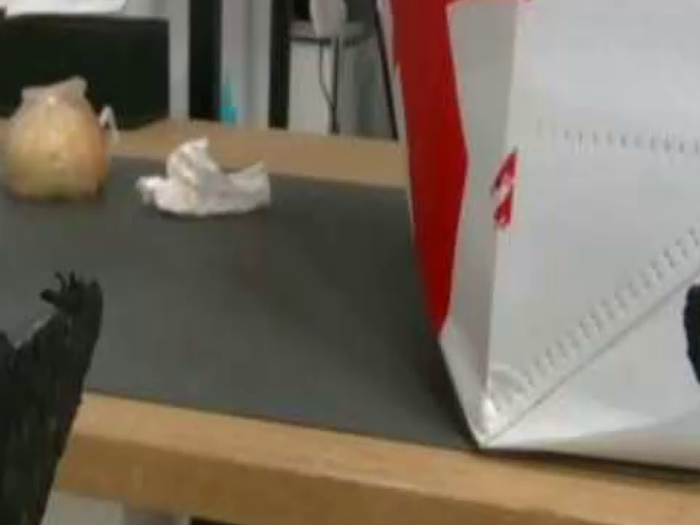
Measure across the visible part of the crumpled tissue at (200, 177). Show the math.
Actual span ~ 10.3 cm
Endpoints: (137, 183), (267, 172)
Span in the image = sqrt((267 - 137)**2 + (183 - 172)**2) = 130 px
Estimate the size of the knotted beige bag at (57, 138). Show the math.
Actual span ~ 7.9 cm
Endpoints: (4, 136), (111, 140)
Span in the image = sqrt((111 - 4)**2 + (140 - 136)**2) = 107 px
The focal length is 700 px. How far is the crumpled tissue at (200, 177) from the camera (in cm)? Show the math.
Distance from the camera = focal length * actual span / span in the image = 700 * 10.3 / 130 = 55.5 cm
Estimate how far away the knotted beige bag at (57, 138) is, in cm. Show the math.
Distance from the camera = focal length * actual span / span in the image = 700 * 7.9 / 107 = 51.7 cm
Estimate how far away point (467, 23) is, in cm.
27.4
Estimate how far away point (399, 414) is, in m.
0.299
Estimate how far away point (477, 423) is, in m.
0.278
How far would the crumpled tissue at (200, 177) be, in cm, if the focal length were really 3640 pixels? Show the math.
Distance from the camera = focal length * actual span / span in the image = 3640 * 10.3 / 130 = 288.4 cm
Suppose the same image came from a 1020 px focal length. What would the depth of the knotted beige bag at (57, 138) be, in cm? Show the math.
Distance from the camera = focal length * actual span / span in the image = 1020 * 7.9 / 107 = 75.3 cm
